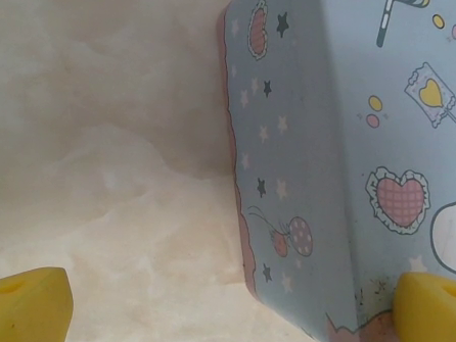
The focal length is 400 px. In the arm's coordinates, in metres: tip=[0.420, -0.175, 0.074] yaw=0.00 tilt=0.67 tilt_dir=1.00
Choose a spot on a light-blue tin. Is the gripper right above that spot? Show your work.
Light-blue tin: at (318, 152)
Where the gripper would land: (167, 250)
Error right in the picture ≈ 0.021 m
Error up in the picture ≈ 0.033 m
Picture right, in the arm's axes = (cos(yaw), sin(yaw)) = (cos(0.00), sin(0.00)) = (1.000, 0.000)
Picture up, in the arm's axes = (-sin(yaw), cos(yaw)) = (0.000, 1.000)
Move = error right × picture right + error up × picture up = 0.021 × (1.000, 0.000) + 0.033 × (0.000, 1.000) = (0.021, 0.033) m
New position = tip + move = (0.420, -0.175) + (0.021, 0.033) = (0.441, -0.142) m
Distance to move = √(0.021² + 0.033²) = 0.039 m
Lined up (within 0.02 m)? 0.039 ≥ 0.02, so no
